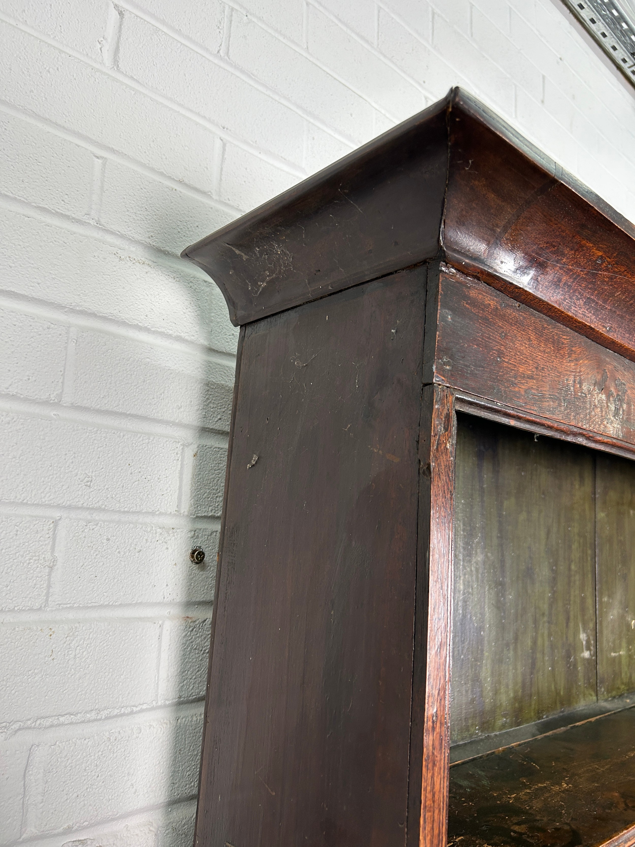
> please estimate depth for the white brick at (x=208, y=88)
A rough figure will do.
74 cm
